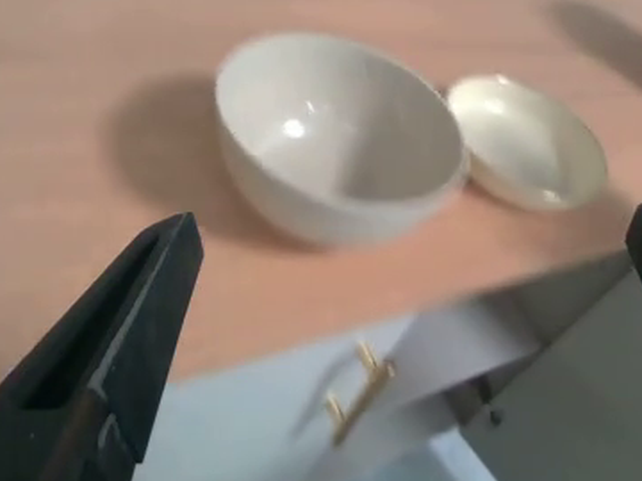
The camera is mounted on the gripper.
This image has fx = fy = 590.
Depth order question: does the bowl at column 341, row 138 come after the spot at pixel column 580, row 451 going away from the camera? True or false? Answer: false
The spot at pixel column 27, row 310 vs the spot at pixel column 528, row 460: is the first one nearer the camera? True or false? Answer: true
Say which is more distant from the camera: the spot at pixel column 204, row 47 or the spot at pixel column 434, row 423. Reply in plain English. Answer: Of the spot at pixel column 204, row 47 and the spot at pixel column 434, row 423, the more distant from the viewpoint is the spot at pixel column 434, row 423.
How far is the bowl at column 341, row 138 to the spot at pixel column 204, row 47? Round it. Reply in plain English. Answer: The real-world distance between the bowl at column 341, row 138 and the spot at pixel column 204, row 47 is approximately 12 centimetres.
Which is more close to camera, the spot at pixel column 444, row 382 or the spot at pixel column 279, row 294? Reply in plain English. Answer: Between the spot at pixel column 444, row 382 and the spot at pixel column 279, row 294, the one that comes first in depth is the spot at pixel column 279, row 294.
